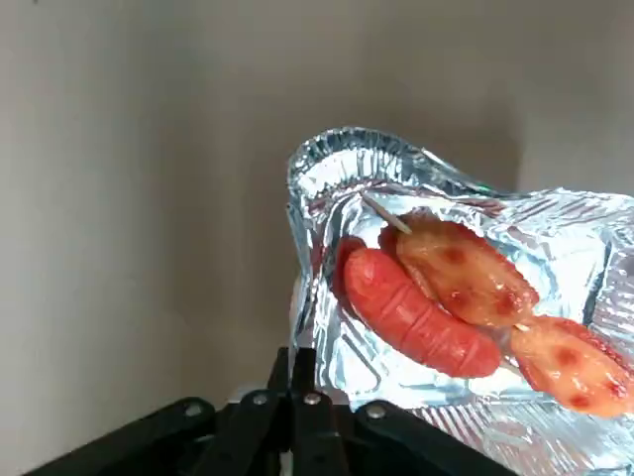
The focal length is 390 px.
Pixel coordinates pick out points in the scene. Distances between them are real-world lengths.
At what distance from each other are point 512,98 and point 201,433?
237 mm

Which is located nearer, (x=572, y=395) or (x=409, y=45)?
(x=572, y=395)

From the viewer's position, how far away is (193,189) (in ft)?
0.77

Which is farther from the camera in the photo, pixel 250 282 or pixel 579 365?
pixel 250 282

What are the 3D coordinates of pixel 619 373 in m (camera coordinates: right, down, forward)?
(0.141, 0.061, 0.178)

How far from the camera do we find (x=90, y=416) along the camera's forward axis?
0.904 ft

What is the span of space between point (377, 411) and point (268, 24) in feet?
0.66

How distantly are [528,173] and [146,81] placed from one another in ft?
0.77

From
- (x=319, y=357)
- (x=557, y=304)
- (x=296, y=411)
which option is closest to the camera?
(x=296, y=411)

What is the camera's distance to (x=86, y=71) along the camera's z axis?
21.2 centimetres

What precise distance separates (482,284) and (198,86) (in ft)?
0.60

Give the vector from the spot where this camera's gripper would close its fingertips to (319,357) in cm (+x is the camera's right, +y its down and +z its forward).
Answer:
(0.9, 0.1, 1.9)

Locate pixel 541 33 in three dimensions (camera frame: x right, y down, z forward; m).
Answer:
(0.127, -0.120, 0.218)

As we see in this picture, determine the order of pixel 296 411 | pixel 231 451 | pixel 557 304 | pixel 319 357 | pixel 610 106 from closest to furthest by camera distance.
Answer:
pixel 231 451
pixel 296 411
pixel 319 357
pixel 557 304
pixel 610 106

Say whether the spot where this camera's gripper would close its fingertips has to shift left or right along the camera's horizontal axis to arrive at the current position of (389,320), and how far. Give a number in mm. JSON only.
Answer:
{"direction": "right", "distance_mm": 40}

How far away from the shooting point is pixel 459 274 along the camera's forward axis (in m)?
0.18

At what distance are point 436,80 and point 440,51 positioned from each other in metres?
0.02

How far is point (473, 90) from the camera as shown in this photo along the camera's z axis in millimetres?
225

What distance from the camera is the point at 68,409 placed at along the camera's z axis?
273 millimetres

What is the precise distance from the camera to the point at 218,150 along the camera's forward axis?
0.23 m

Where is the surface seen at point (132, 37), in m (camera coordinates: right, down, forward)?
(-0.102, -0.113, 0.208)

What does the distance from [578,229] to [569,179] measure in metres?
0.06

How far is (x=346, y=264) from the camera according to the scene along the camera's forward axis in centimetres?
17.3

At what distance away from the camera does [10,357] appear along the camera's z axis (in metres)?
0.26

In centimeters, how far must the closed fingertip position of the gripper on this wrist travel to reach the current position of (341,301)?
3.7

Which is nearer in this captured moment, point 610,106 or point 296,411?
point 296,411

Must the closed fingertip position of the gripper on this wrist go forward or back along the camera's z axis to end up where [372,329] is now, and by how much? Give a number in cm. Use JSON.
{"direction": "forward", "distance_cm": 2.1}
